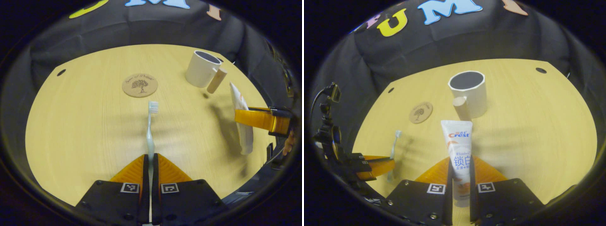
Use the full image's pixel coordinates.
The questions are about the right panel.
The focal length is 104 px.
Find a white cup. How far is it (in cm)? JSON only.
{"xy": [470, 92], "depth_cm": 17.5}
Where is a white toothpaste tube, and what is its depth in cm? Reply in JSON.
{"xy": [458, 147], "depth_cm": 12.2}
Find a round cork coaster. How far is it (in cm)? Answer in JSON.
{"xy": [420, 112], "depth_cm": 30.5}
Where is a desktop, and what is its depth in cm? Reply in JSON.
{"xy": [535, 125], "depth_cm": 18.8}
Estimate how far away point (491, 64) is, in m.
0.398
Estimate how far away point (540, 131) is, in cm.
17.7
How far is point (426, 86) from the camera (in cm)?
40.5
